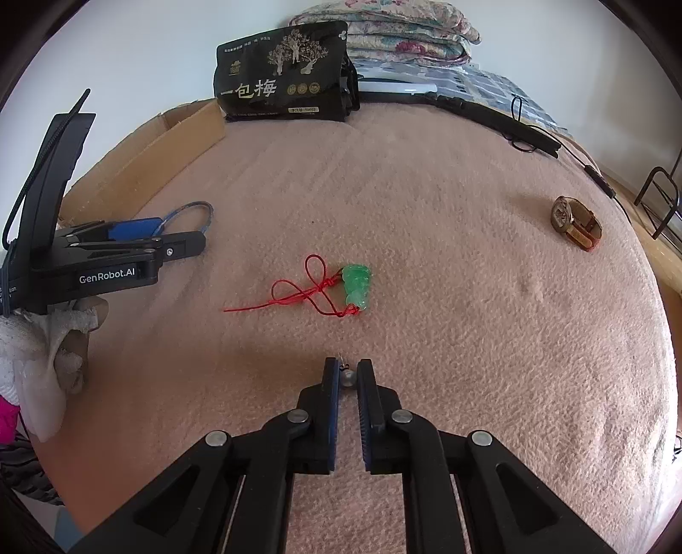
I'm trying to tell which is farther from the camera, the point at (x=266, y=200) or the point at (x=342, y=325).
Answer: The point at (x=266, y=200).
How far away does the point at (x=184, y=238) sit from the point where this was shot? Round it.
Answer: 16 centimetres.
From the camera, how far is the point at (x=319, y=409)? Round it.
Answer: 8 centimetres.
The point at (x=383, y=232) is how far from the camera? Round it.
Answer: 18 centimetres.
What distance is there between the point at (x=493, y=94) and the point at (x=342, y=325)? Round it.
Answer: 80 centimetres.
